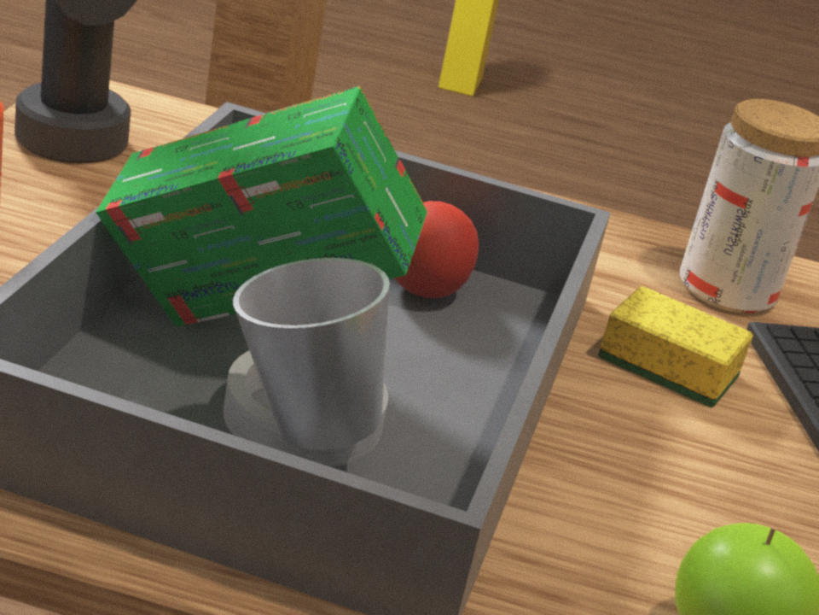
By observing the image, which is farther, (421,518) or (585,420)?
(585,420)

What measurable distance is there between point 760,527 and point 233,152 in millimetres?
372

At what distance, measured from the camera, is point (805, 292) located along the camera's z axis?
1146 millimetres

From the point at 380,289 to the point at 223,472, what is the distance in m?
0.139

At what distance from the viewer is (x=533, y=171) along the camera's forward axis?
10.957 ft

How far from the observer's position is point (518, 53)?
158.86 inches

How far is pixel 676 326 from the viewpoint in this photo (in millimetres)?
979

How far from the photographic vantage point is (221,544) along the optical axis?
73.8 centimetres

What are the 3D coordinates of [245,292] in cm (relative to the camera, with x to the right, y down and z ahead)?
(-9.1, -0.8, 78.7)

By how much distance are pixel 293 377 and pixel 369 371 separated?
0.140 ft

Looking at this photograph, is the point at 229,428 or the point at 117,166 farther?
the point at 117,166

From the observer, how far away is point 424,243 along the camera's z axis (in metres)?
0.980

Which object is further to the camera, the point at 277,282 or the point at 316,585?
the point at 277,282

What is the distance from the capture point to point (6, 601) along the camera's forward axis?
1844mm

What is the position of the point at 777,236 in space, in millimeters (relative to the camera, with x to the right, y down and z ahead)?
(273, -53, 1056)

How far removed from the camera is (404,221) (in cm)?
86.6

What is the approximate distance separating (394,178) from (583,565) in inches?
10.05
